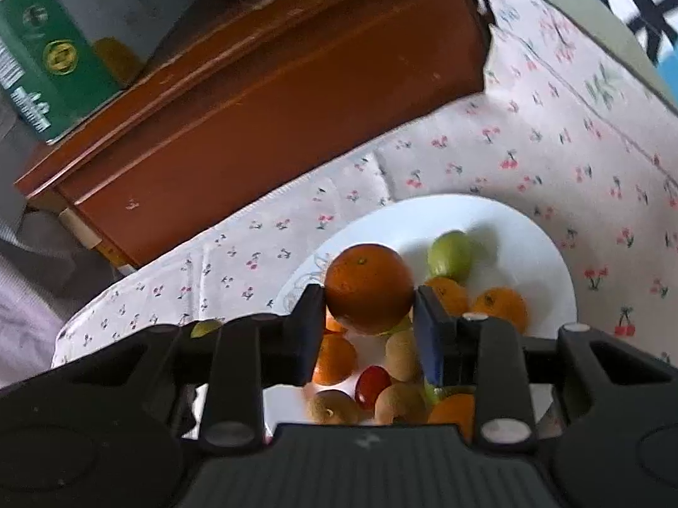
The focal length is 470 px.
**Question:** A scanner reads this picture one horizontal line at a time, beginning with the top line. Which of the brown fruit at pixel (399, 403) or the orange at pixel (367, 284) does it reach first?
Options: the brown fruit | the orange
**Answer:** the orange

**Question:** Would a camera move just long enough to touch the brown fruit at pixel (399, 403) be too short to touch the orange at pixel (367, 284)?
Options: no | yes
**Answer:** no

